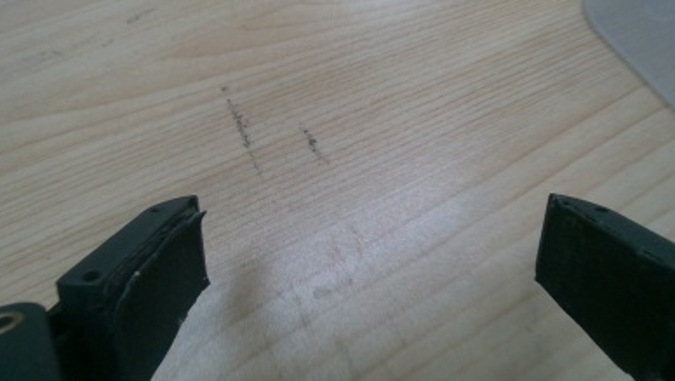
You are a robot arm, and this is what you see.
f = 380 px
The camera is separated from the point at column 611, row 218 by 3.1 inches.
The point at column 117, row 46 sits 6.1 inches from the camera.
From the lens, the point at column 576, row 256 is about 3.2 inches away.
The point at column 331, row 124 appears at a camera distance of 5.5 inches.
The point at column 489, row 291 and the point at column 576, row 256 sit about 1.5 inches from each other.
Looking at the point at column 157, row 72 and the point at column 489, row 291, the camera sits closer to the point at column 489, row 291.
